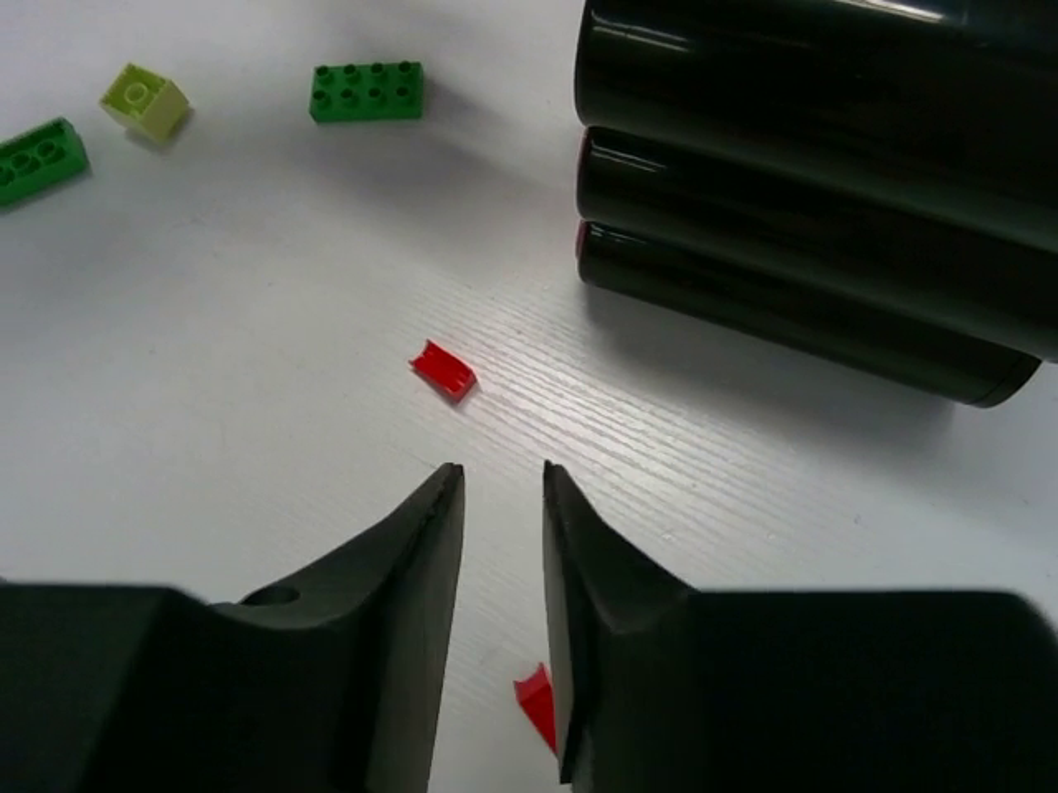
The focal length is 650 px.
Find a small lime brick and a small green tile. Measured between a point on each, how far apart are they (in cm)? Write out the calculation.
Small lime brick: at (144, 103), depth ≈ 36.6 cm
Small green tile: at (354, 91), depth ≈ 36.3 cm
Gap in the image plane ≈ 12.1 cm
Depth gap = 36.6 - 36.3 = 0.3 cm
Distance = √(gap in the image plane² + depth gap²) = √(12.1² + 0.3²) = 12.1 cm
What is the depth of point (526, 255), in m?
0.343
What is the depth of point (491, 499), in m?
0.313
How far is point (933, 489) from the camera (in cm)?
29.5
